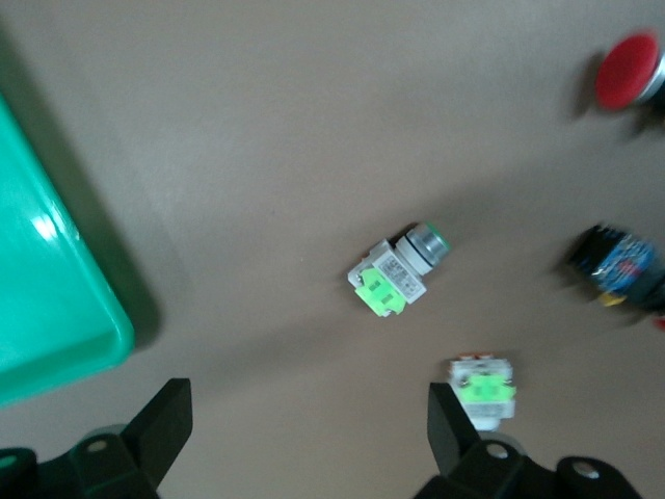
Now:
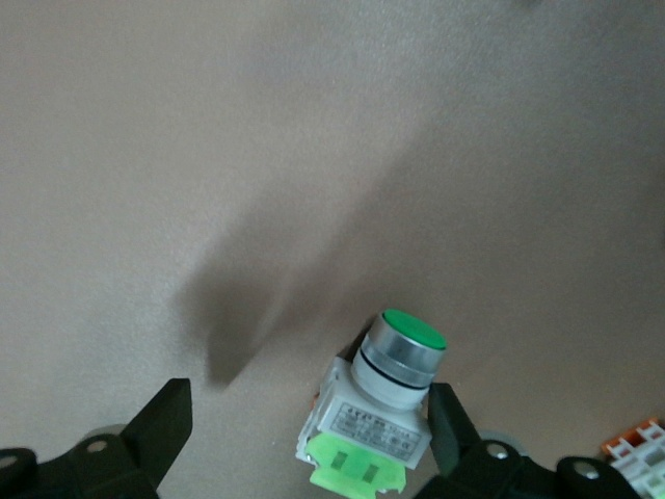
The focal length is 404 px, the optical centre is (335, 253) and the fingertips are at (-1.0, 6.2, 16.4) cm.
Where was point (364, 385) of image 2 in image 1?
[403, 252]
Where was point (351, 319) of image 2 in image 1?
[401, 224]
